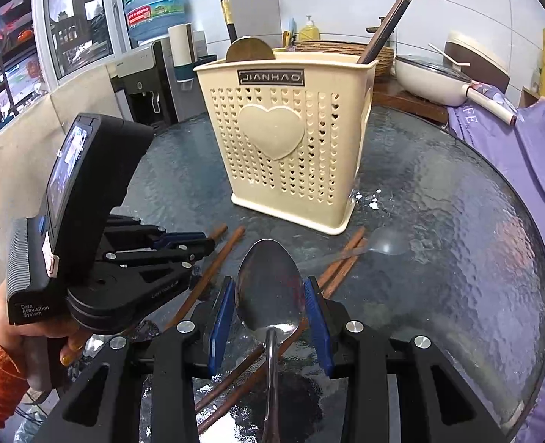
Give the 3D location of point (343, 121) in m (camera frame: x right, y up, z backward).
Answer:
(0.047, 0.067, -0.141)

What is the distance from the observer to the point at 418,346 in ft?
0.201

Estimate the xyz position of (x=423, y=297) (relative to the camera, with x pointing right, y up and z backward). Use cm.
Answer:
(13.3, -6.7, -16.6)

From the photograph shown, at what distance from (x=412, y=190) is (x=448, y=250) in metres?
0.100

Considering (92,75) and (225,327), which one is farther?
(92,75)

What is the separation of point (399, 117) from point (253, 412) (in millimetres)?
581

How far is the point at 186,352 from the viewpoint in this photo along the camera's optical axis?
0.220 ft

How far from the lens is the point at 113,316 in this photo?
0.262 ft

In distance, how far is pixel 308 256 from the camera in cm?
21.1

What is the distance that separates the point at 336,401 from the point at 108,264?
0.549ft

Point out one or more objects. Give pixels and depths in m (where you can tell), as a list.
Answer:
- purple floral cloth (534, 160)
- steel spoon (269, 281): 0.124 m
- water dispenser (144, 84)
- white pan (436, 80): 0.464 m
- glass table (459, 224)
- wicker basket (345, 50): 0.569 m

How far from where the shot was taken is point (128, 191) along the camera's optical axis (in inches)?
12.58

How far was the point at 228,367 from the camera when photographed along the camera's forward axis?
14.6 centimetres

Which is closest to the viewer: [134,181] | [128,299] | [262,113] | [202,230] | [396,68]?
[128,299]

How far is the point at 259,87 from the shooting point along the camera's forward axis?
0.150 m

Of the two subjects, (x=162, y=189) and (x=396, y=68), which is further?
(x=396, y=68)

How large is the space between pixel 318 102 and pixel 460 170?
12.96 inches

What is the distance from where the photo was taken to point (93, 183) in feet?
0.239
